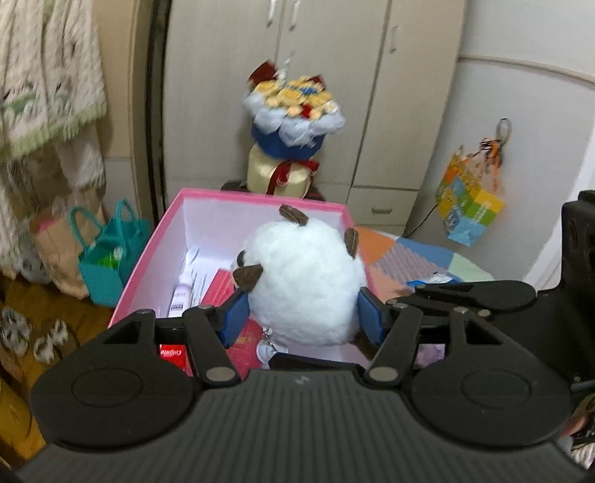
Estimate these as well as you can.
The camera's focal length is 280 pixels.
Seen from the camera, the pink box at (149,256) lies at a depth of 22.2 cm.
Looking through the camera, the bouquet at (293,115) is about 60.6 cm away.
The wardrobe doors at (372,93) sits 86.4 cm from the camera.
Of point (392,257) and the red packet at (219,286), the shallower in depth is the red packet at (219,286).
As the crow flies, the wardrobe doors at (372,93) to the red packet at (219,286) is 84.0 cm.
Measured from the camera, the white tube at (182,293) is 29.2 cm away.
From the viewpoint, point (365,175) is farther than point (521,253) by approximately 44.5 cm.
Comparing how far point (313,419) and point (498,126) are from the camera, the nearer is point (313,419).
